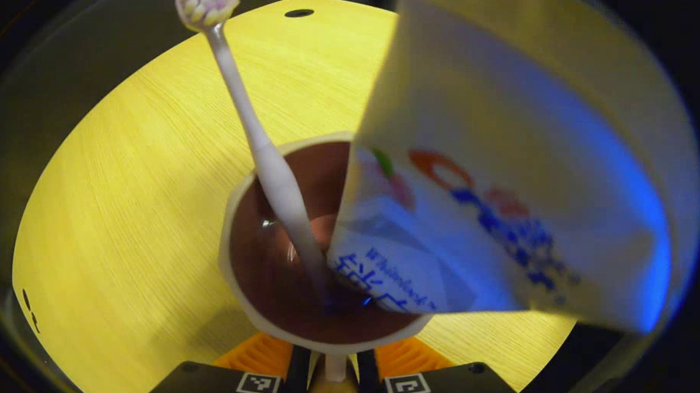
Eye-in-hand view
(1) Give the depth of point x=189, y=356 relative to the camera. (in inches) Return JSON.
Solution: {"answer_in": 5}
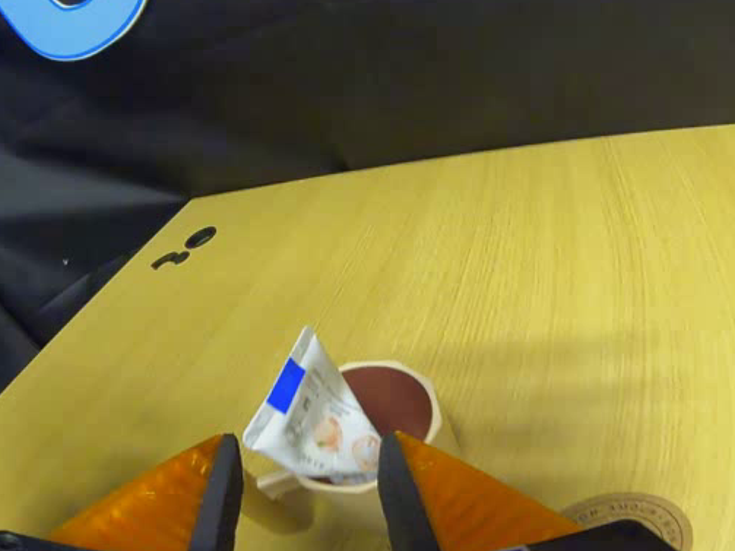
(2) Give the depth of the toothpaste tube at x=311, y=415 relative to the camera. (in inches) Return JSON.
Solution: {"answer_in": 6}
